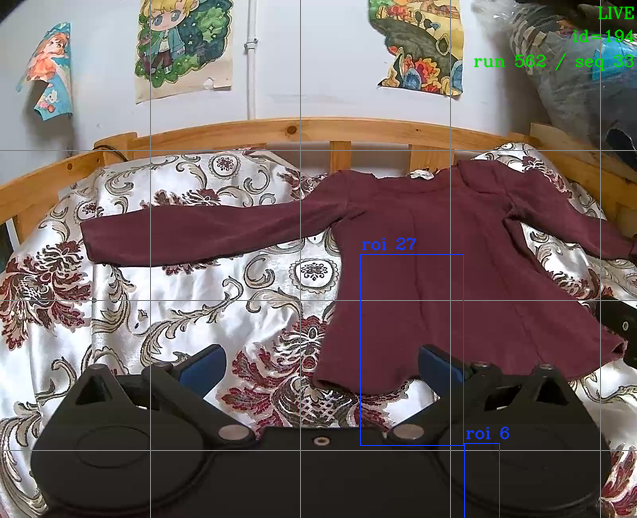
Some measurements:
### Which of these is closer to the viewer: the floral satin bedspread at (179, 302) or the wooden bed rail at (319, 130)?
the floral satin bedspread

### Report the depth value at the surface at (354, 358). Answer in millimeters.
264 mm

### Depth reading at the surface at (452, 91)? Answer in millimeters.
611 mm

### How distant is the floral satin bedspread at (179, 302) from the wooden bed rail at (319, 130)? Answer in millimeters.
459 mm

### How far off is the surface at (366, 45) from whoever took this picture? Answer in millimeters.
546 mm

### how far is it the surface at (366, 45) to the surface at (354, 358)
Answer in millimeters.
684 mm

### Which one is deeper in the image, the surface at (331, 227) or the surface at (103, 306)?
the surface at (331, 227)

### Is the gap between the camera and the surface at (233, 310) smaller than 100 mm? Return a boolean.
false

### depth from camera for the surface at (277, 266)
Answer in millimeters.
398 mm

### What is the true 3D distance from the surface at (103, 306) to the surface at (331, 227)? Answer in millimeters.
349 mm

